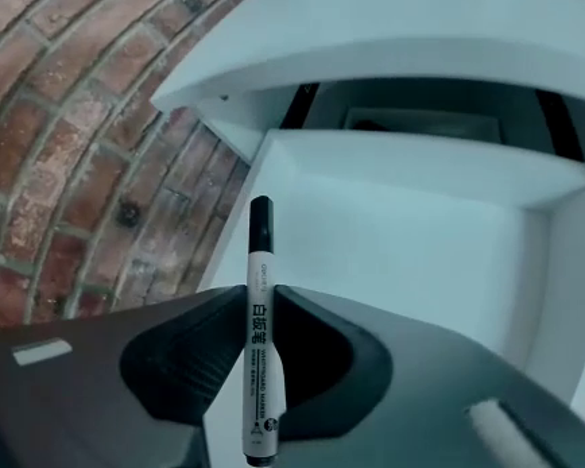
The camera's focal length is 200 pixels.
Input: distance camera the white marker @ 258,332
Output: about 0.109 m
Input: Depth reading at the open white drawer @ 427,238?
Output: about 0.201 m
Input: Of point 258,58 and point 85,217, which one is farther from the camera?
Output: point 85,217
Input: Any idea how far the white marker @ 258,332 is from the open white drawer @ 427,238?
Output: about 0.189 m
